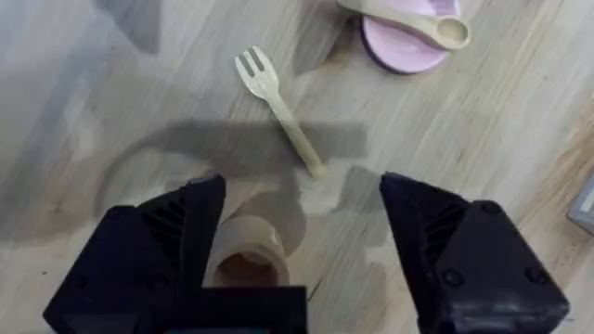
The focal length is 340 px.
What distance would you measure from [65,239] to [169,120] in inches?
4.77

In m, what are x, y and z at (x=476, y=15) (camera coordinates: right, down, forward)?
(0.144, -0.121, 0.278)

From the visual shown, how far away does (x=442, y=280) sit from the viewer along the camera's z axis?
0.129 metres

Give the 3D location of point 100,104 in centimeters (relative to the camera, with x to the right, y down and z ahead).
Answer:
(-14.6, -4.2, 24.7)

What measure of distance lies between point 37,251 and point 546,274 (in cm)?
32.1

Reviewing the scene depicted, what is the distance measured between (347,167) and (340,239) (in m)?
0.063

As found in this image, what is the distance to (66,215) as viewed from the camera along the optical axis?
255 mm

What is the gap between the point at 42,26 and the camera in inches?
9.24

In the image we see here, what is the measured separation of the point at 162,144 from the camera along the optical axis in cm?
25.8

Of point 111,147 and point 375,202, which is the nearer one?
point 111,147

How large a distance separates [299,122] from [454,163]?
141 mm

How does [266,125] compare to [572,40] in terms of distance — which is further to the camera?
[572,40]

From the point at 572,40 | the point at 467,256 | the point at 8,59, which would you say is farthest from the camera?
the point at 572,40

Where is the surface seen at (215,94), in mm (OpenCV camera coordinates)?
(-65, -52, 258)

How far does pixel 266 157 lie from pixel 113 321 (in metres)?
0.170

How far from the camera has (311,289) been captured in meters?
0.293

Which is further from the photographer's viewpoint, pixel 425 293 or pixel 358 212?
pixel 358 212

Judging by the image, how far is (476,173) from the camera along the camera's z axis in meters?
0.300

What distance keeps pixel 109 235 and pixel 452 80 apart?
269 mm

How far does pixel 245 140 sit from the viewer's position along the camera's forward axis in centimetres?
26.6

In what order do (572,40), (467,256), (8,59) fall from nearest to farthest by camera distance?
1. (467,256)
2. (8,59)
3. (572,40)

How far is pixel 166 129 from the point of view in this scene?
0.257 meters

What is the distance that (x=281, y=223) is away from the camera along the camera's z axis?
280 mm
